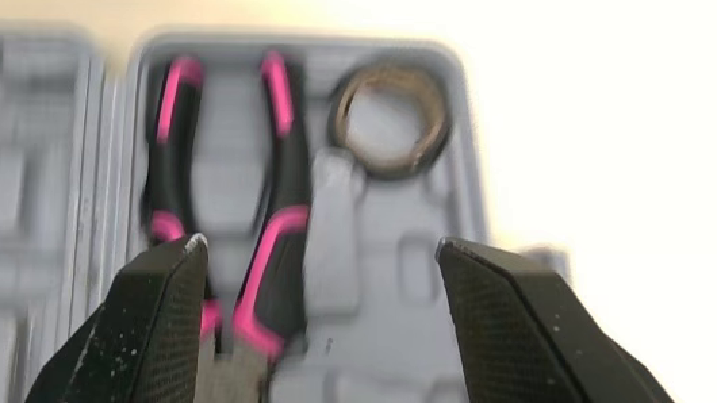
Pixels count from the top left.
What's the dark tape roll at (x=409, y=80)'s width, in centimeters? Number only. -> 4.3
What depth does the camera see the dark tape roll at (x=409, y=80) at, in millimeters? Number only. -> 192
